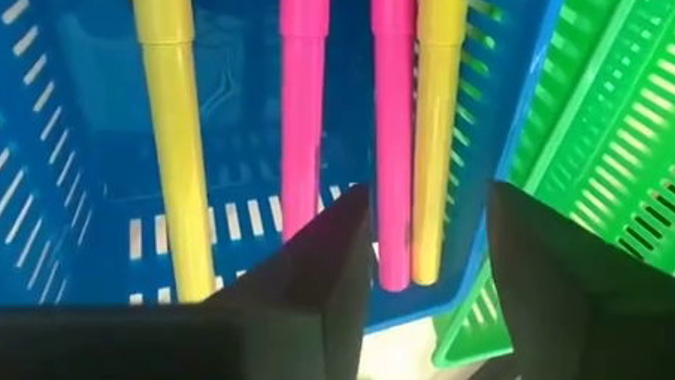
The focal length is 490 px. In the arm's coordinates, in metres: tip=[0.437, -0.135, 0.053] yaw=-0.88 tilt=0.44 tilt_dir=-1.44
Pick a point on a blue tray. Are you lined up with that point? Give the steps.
Blue tray: pixel (2, 86)
Spot straight below the gripper: (395, 142)
Gap right in the picture ≈ -0.080 m
Gap up in the picture ≈ 0.029 m
Picture right, in the arm's axes = (cos(yaw), sin(yaw)) = (cos(-0.88), sin(-0.88)) = (0.637, -0.771)
Picture up, in the arm's axes = (-sin(yaw), cos(yaw)) = (0.771, 0.637)
Move = gap right × picture right + gap up × picture up = -0.080 × (0.637, -0.771) + 0.029 × (0.771, 0.637) = (-0.029, 0.080) m
Target = tip + move = (0.437, -0.135) + (-0.029, 0.080) = (0.408, -0.055) m
Length of the move = √((-0.029)² + 0.080²) = 0.085 m
Lined up (within 0.02 m)? 0.085 ≥ 0.02, so no
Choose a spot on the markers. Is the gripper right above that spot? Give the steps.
Markers: pixel (303, 42)
Spot straight below the gripper: (395, 142)
Gap right in the picture ≈ -0.020 m
Gap up in the picture ≈ 0.028 m
Picture right, in the arm's axes = (cos(yaw), sin(yaw)) = (cos(-0.88), sin(-0.88)) = (0.637, -0.771)
Picture up, in the arm's axes = (-sin(yaw), cos(yaw)) = (0.771, 0.637)
Move = gap right × picture right + gap up × picture up = -0.020 × (0.637, -0.771) + 0.028 × (0.771, 0.637) = (0.009, 0.033) m
Target = tip + move = (0.437, -0.135) + (0.009, 0.033) = (0.446, -0.102) m
Length of the move = √(0.009² + 0.033²) = 0.034 m
Lined up (within 0.02 m)? 0.034 ≥ 0.02, so no
